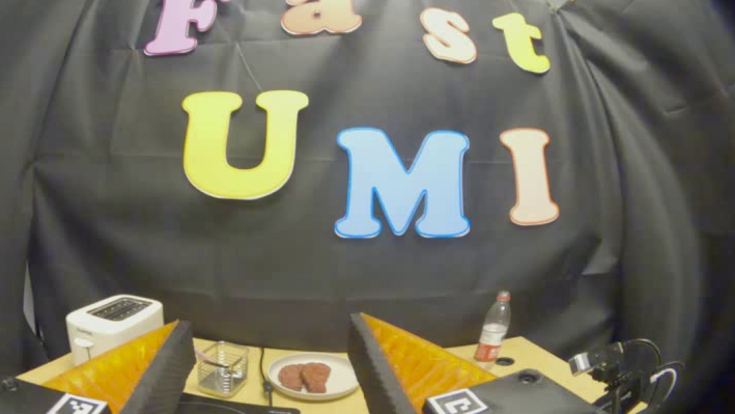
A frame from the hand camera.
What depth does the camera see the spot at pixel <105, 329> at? ~42.2 cm.
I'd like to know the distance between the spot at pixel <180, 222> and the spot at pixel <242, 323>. ~36.2 cm.
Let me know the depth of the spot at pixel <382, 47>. ~94.2 cm.
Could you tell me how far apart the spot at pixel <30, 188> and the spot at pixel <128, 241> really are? ~39.8 cm.
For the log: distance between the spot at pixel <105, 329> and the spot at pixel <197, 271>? ~37.8 cm.
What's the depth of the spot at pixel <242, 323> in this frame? ~81.2 cm.
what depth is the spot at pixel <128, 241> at ~75.0 cm.
